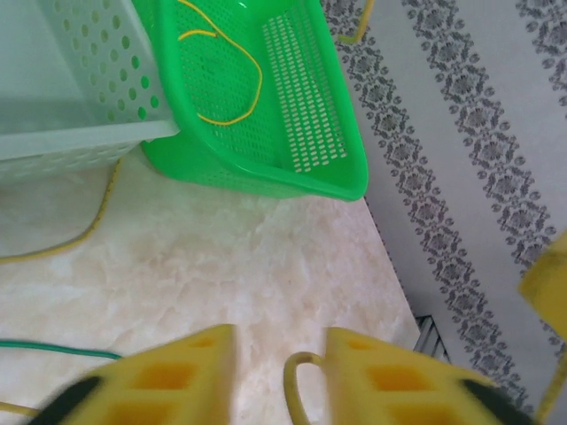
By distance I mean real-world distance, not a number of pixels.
Straight-line distance, pixel (19, 81) to pixel (153, 39)? Answer in a sentence.
=> They're about 3.9 inches apart.
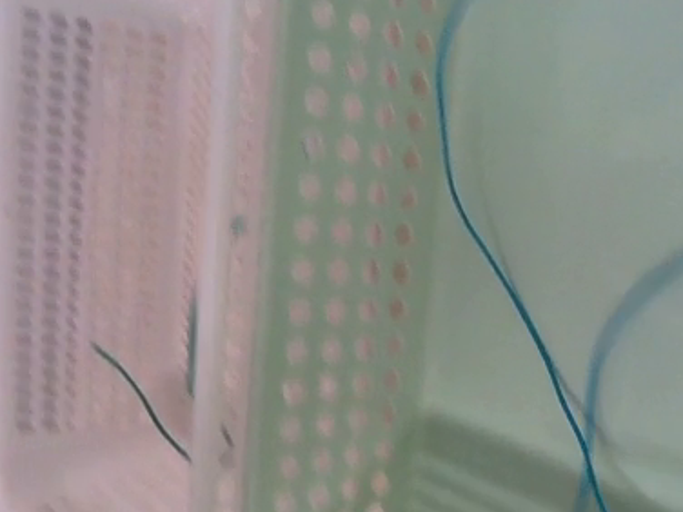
Straight-line distance, pixel (37, 362) to pixel (326, 385)? Answer in a sentence.
=> They're about 9.8 inches apart.
